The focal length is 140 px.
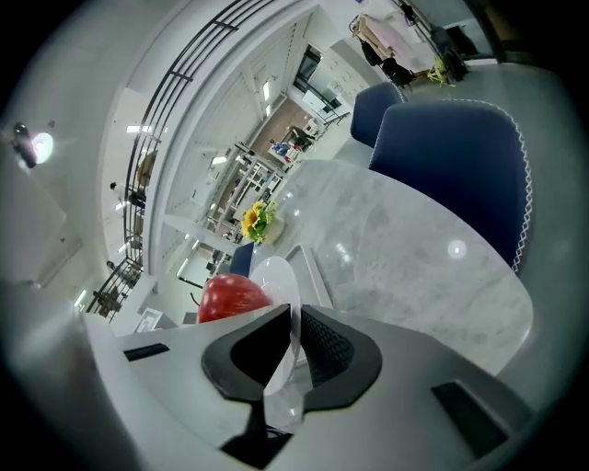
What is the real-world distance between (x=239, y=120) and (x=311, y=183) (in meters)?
5.065

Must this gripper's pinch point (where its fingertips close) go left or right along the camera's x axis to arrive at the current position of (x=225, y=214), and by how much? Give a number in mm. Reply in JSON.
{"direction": "left", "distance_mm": 1421}

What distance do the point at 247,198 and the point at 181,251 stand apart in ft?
15.486

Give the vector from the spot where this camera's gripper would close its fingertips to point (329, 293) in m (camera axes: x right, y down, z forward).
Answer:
(0.073, 0.050, 0.140)

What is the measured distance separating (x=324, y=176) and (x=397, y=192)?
34.3cm

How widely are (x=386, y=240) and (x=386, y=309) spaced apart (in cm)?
10.6

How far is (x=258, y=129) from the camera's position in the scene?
17.141 ft

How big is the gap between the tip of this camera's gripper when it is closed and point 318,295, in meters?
0.138

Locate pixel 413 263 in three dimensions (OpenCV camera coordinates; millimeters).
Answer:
(159, 33, 152)

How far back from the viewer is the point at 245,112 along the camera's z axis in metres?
3.424

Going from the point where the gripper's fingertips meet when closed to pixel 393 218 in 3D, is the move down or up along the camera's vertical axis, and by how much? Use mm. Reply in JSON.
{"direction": "up", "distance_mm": 88}

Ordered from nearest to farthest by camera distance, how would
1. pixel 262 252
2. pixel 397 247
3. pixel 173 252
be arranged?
pixel 397 247, pixel 262 252, pixel 173 252

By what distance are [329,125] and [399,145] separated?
6.808 meters

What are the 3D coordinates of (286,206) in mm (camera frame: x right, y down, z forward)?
(-43, -170, 720)

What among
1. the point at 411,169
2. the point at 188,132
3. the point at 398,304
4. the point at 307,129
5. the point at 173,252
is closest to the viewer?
the point at 398,304

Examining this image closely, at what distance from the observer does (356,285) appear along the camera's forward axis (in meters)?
0.210

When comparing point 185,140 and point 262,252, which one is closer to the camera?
point 262,252

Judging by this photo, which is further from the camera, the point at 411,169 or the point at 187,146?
the point at 187,146

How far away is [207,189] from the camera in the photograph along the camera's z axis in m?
2.319

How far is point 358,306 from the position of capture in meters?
0.189

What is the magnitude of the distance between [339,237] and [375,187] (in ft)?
0.456

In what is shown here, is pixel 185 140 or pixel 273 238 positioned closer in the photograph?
pixel 273 238

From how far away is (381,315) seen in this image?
156 millimetres

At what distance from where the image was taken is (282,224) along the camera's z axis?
589 mm

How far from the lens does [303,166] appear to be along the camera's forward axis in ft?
2.777

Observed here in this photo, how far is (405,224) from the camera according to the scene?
183mm

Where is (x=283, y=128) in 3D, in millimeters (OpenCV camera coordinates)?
(-505, -5131, 5441)
